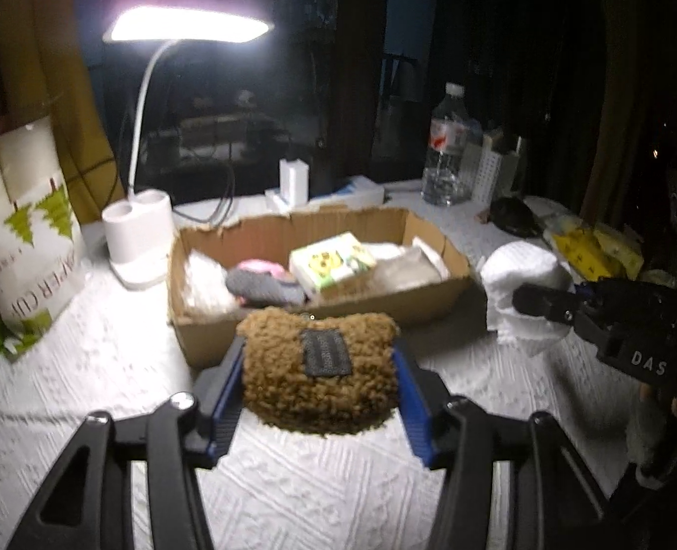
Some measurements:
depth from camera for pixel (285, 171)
That's 40.2 cm.
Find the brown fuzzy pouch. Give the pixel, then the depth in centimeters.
(318, 375), 9.3 cm
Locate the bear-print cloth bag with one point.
I can't spot any bear-print cloth bag.
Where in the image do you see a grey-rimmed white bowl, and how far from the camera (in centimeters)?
I don't see the grey-rimmed white bowl anywhere in the frame.
